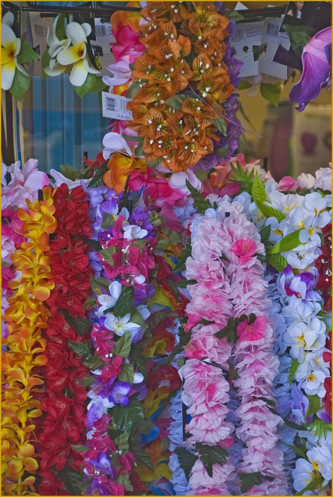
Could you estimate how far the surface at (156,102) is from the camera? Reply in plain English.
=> The distance from the camera to the surface at (156,102) is 36.9 in.
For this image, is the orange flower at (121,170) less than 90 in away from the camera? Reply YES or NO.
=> YES.
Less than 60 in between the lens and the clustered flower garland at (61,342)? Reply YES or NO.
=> YES.
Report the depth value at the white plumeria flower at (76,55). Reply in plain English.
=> The image puts the white plumeria flower at (76,55) at a depth of 40.7 in.
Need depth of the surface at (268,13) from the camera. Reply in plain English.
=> The camera sees the surface at (268,13) at a depth of 41.4 in.
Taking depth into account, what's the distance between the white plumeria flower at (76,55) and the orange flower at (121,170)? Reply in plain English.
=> From the white plumeria flower at (76,55) to the orange flower at (121,170) it is 7.5 in.
